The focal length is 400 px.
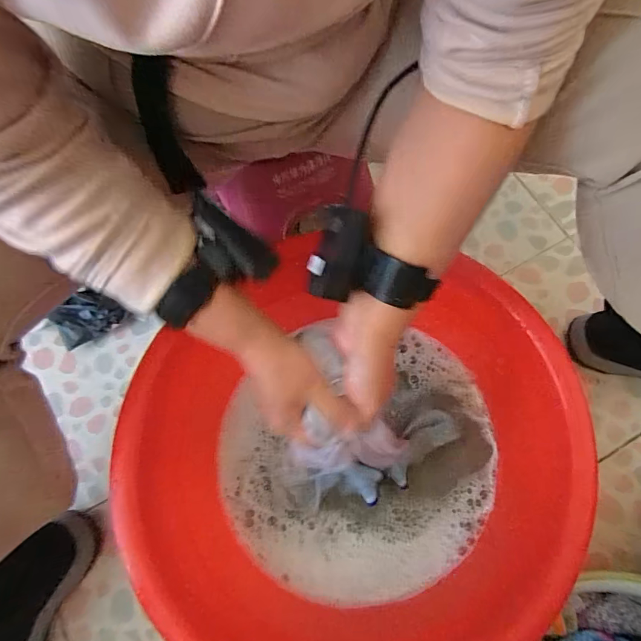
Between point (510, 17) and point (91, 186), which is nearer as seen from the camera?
point (510, 17)

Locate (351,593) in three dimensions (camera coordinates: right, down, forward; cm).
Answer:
(3.5, 30.5, 41.3)

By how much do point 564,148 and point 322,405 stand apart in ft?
0.899

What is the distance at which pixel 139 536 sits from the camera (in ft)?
1.240

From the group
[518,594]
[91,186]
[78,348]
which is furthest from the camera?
[78,348]

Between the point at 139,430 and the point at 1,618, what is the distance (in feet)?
0.833

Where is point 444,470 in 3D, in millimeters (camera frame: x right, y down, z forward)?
(153, 187, 462)

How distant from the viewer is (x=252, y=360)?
0.336 m

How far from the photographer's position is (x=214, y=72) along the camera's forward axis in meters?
0.319

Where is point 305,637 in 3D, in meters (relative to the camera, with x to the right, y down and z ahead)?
(-0.014, 0.318, 0.372)

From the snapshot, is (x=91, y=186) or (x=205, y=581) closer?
(x=91, y=186)

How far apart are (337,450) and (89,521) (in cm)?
35.7

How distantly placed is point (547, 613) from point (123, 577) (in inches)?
18.39

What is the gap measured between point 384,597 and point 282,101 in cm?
49.0

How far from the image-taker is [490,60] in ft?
0.790

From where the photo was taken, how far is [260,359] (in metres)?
0.335

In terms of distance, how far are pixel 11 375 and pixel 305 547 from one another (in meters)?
0.331

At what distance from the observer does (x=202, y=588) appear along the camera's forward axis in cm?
38.5

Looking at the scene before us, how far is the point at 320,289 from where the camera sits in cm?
31.0

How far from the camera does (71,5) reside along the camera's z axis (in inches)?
7.73

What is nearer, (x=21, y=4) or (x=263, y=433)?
(x=21, y=4)

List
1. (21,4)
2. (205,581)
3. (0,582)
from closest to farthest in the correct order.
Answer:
(21,4) → (205,581) → (0,582)

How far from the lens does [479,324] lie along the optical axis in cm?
45.9
